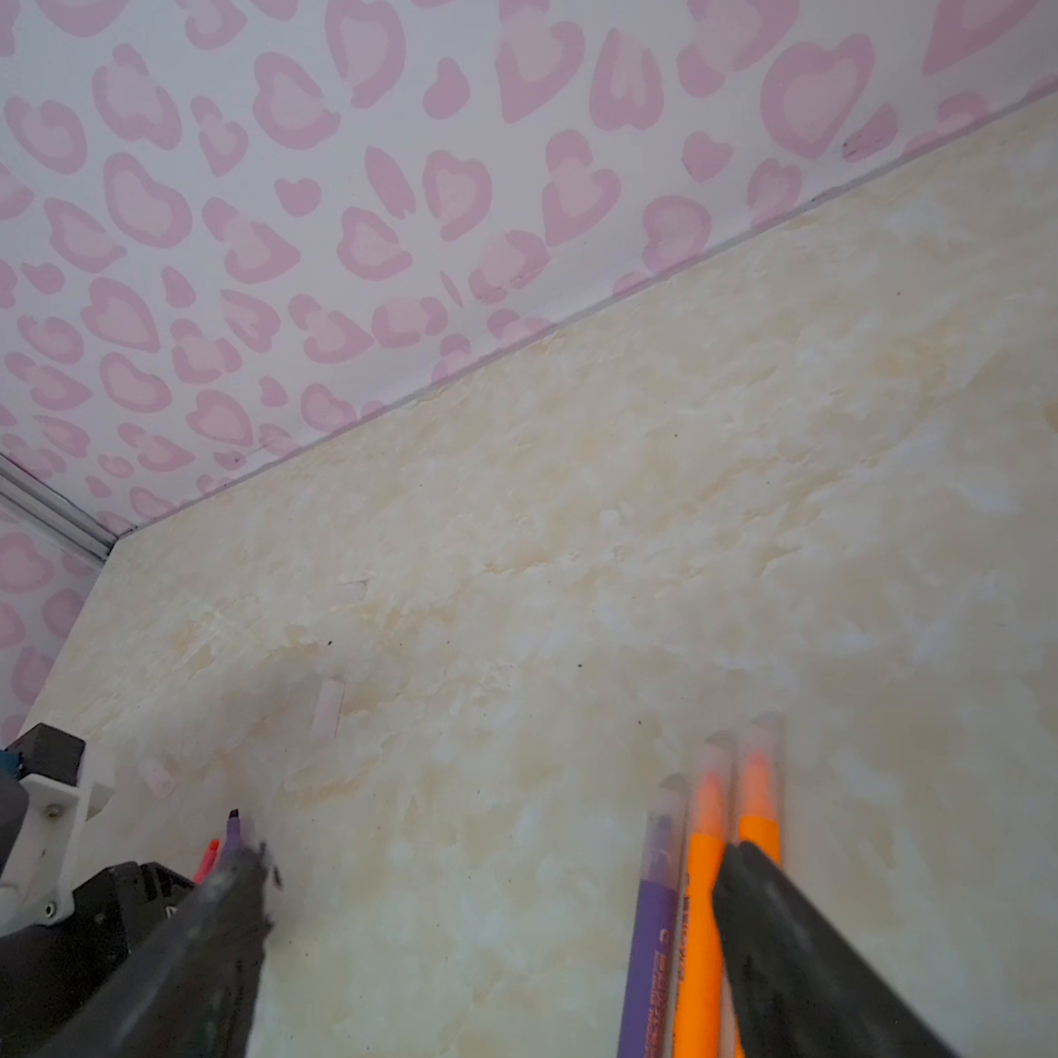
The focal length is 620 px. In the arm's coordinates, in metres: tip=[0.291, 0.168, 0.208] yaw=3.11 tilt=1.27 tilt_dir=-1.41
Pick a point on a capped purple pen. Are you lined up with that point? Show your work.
Capped purple pen: pixel (656, 937)
Spot straight below the gripper: (770, 1028)
Error right in the image ≈ -0.034 m
Error up in the image ≈ 0.028 m
Image right, in the arm's axes = (cos(yaw), sin(yaw)) = (cos(3.11), sin(3.11)) = (-1.000, 0.032)
Image up, in the arm's axes = (-sin(yaw), cos(yaw)) = (-0.032, -1.000)
Move = error right × image right + error up × image up = -0.034 × (-1.000, 0.032) + 0.028 × (-0.032, -1.000) = (0.033, -0.029) m
New position = tip + move = (0.291, 0.168) + (0.033, -0.029) = (0.324, 0.139) m
Length of the move = √(0.033² + (-0.029)²) = 0.044 m
Lined up (within 0.02 m)? 0.044 ≥ 0.02, so no
